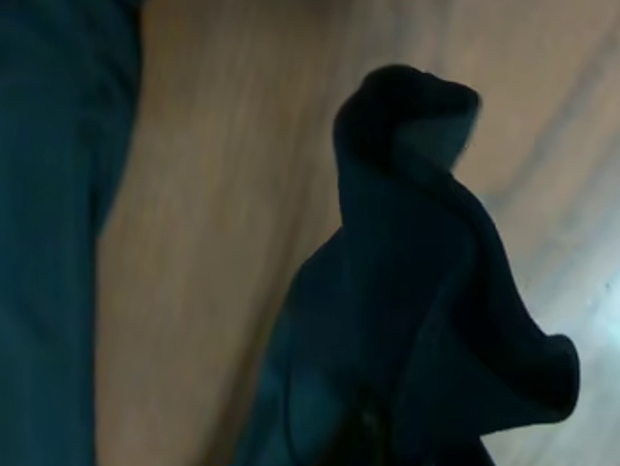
Tell me the distance from the viewpoint to point [103, 232]. Answer in millimetres.
=> 285
Which would the camera see as farther away: point [80, 128] or point [354, 6]?
=> point [80, 128]
In terms of distance to the camera, which is greater: point [576, 70] or point [79, 56]?
=> point [79, 56]
In this picture, how far from the camera is point [365, 16]? Answer in millimetres.
=> 220
Report the depth value at point [546, 257]. Answer in millimetres.
=> 217
